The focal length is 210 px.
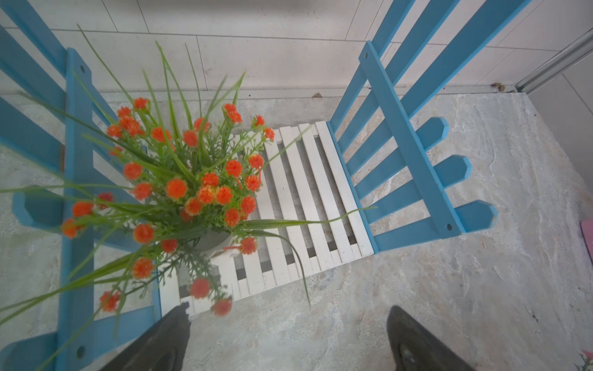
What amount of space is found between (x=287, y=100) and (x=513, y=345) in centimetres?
48.3

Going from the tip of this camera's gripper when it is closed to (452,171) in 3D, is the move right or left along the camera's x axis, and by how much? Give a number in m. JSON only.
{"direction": "right", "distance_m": 0.135}

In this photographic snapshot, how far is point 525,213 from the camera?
14.88 inches

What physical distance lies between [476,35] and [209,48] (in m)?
0.323

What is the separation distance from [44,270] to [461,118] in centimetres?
69.3

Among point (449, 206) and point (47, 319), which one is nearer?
point (449, 206)

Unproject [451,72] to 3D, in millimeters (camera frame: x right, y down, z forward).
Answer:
(129, -89, 165)

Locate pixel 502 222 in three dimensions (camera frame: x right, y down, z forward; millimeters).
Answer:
(371, 51, 362)

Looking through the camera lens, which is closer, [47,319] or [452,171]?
[452,171]

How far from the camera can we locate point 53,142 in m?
0.134

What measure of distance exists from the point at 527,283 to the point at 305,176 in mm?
392

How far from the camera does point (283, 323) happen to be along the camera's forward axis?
9.86 inches

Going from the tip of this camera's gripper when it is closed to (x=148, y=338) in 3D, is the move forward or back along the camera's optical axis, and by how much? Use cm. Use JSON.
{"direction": "back", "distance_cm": 2.9}

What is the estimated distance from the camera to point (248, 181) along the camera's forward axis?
124 mm

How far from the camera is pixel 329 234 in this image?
11.32 inches

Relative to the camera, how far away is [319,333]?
0.254 metres

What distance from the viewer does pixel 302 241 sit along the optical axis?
27.6cm

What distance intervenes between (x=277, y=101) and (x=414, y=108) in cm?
22.1

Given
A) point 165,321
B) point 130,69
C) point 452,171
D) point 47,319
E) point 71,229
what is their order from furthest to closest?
point 130,69 → point 47,319 → point 452,171 → point 71,229 → point 165,321

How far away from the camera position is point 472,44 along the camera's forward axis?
0.148m

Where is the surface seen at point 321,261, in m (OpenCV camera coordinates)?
(0.040, 0.087, 0.273)

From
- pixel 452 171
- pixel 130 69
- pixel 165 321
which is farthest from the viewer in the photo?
pixel 130 69

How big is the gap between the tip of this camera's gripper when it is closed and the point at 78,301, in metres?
0.124

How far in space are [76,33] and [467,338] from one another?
2.079ft

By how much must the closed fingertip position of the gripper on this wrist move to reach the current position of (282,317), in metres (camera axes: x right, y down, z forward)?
(-0.010, 0.094, 0.157)

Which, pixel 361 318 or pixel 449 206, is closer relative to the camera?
pixel 449 206

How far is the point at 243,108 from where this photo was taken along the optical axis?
0.337 m
